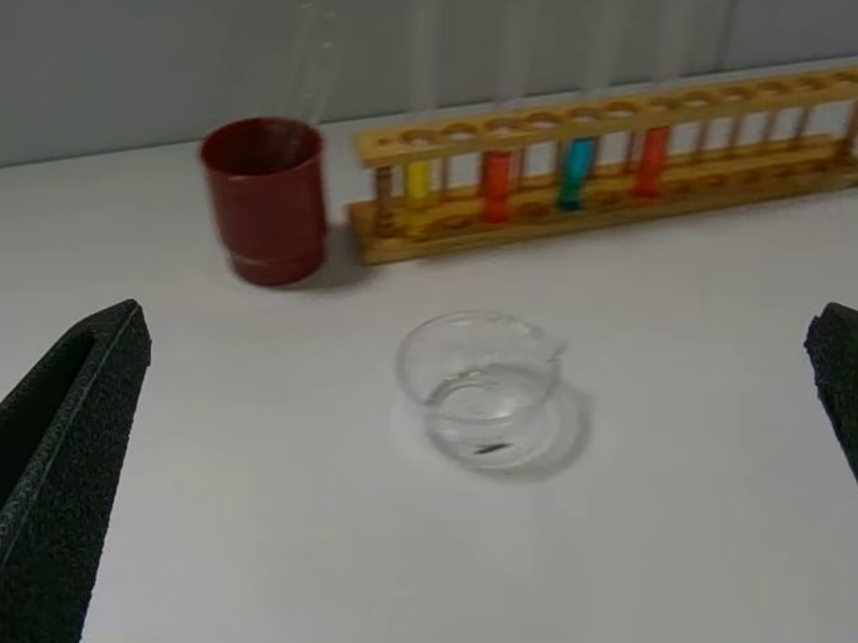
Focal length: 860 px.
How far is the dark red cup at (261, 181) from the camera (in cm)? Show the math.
Physical size ~ 11.1 cm
Edges: (259, 118), (265, 284)
Apparent size = sqrt((265 - 259)**2 + (284 - 118)**2) = 166 px
Depth = focal length * physical size / apparent size = 860 * 11.1 / 166 = 57.5 cm
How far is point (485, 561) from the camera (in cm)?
41.7
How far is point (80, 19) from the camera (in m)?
0.66
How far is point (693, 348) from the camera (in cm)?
52.4
